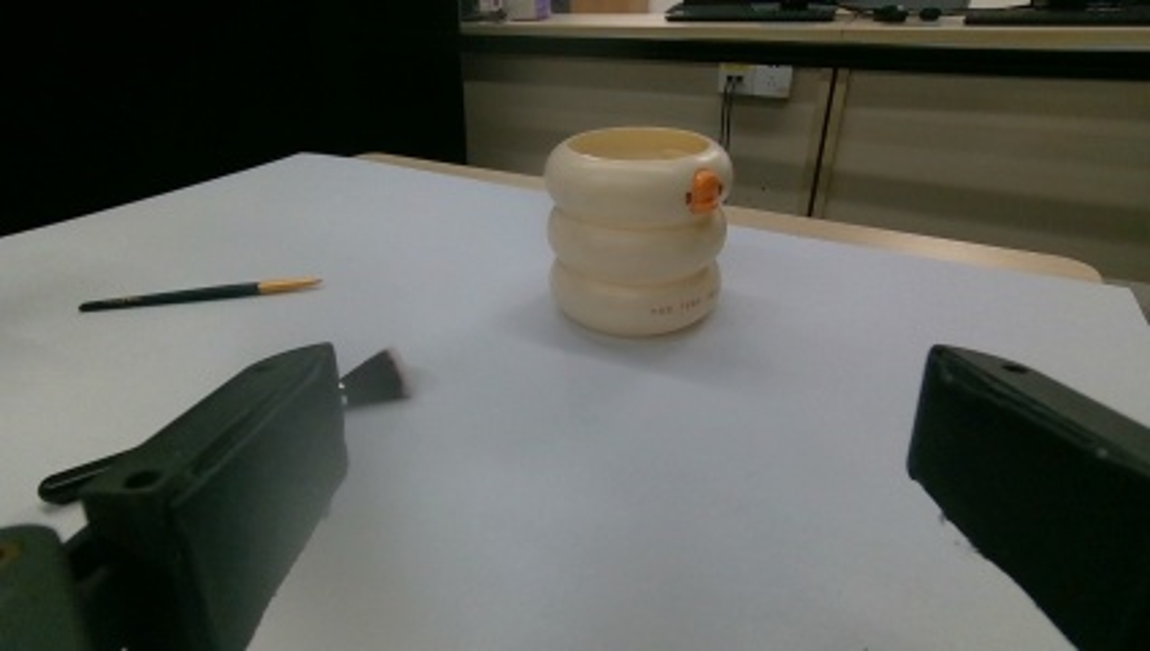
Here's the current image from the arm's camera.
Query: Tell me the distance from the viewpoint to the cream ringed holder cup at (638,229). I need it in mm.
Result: 300 mm
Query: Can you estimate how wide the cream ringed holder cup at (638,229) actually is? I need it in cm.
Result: 9.6 cm
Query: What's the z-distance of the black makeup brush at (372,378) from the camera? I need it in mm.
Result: 286 mm
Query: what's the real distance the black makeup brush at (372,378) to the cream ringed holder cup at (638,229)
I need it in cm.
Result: 15.1 cm
